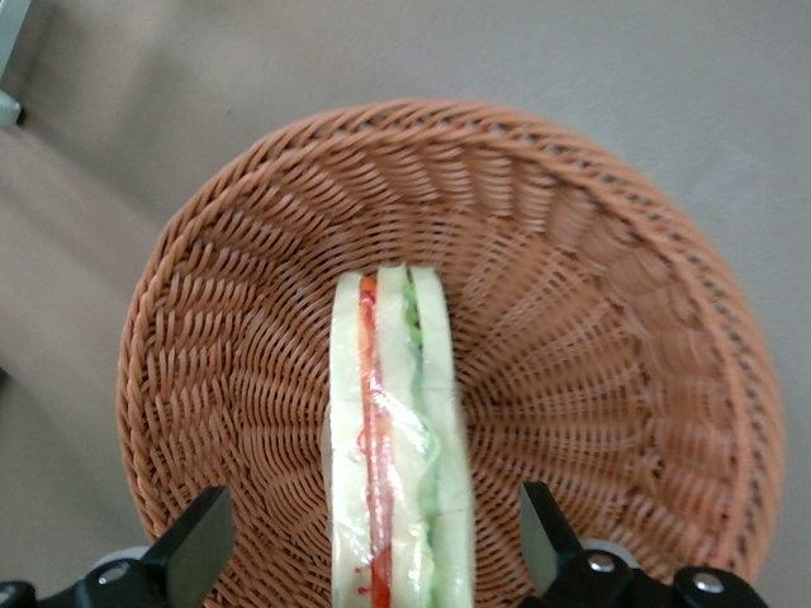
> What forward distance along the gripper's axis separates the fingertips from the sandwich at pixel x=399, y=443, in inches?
0.5 inches
